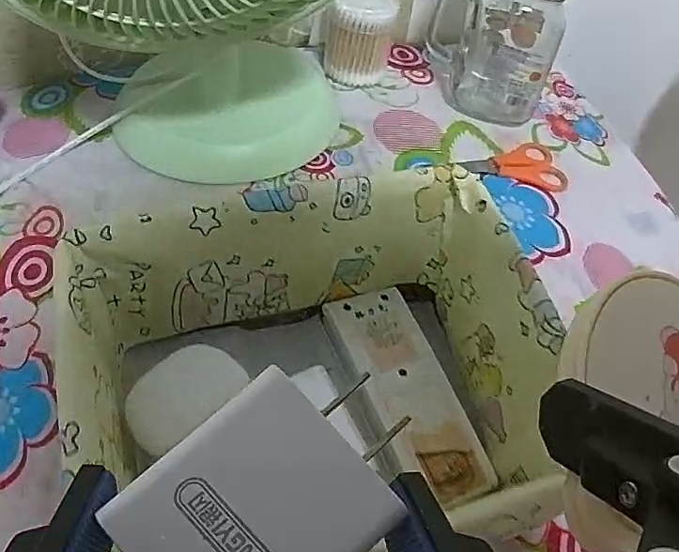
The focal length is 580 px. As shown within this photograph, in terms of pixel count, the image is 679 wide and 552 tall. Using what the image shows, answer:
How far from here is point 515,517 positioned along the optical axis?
177 millimetres

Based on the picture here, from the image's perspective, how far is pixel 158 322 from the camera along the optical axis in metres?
0.272

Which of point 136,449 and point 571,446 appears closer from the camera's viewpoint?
point 571,446

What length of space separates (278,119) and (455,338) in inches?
8.06

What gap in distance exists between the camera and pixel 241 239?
24.9 centimetres

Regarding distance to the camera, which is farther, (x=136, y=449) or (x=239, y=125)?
(x=239, y=125)

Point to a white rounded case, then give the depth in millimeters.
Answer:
[185, 389], 228 millimeters

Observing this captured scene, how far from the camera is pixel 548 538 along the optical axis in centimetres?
26.4

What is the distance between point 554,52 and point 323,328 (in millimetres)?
292

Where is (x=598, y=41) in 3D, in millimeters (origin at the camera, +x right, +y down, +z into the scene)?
(325, -288, 616)

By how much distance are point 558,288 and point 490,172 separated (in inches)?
4.30

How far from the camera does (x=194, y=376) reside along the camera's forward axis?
0.232 meters

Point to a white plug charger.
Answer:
(255, 520)

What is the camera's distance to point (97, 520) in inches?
3.49

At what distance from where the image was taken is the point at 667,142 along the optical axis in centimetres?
81.6

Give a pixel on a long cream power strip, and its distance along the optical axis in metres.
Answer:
[392,360], 0.282 metres

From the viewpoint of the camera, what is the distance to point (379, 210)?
10.42 inches

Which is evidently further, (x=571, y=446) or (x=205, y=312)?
(x=205, y=312)

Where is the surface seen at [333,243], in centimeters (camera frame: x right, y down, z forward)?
(-0.2, -1.5, 27.0)

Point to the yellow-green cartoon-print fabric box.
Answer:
(288, 238)

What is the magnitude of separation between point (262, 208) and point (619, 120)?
0.692 meters
